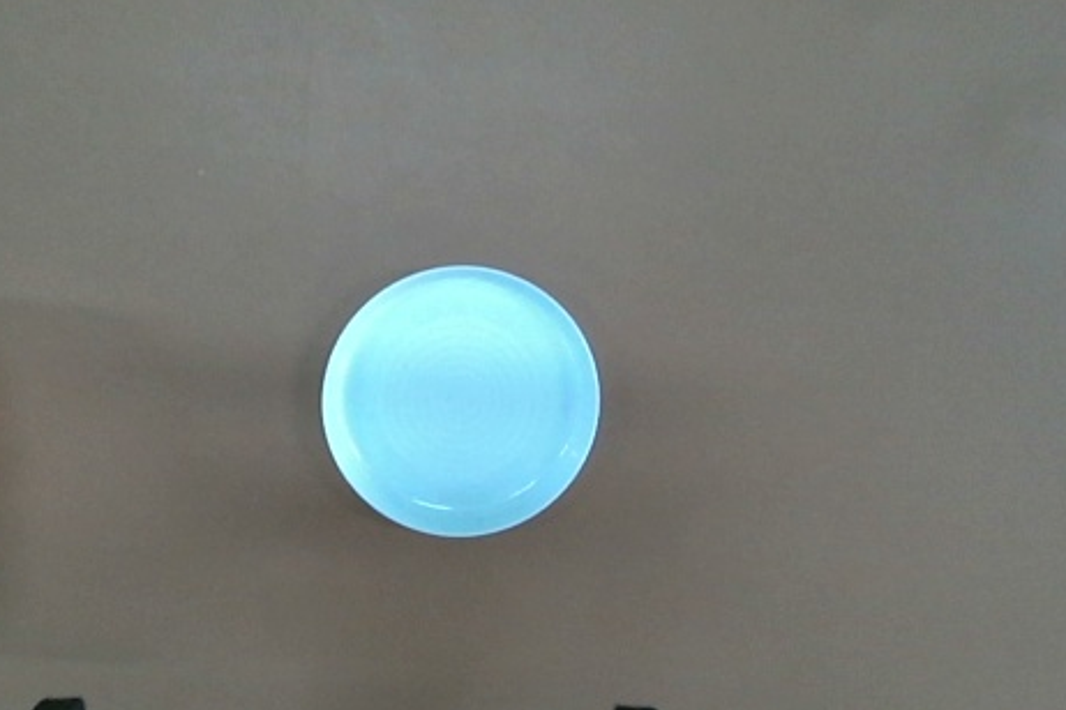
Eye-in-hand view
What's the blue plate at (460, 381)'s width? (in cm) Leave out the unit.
18.1
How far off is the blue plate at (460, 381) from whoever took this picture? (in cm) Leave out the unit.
60.0
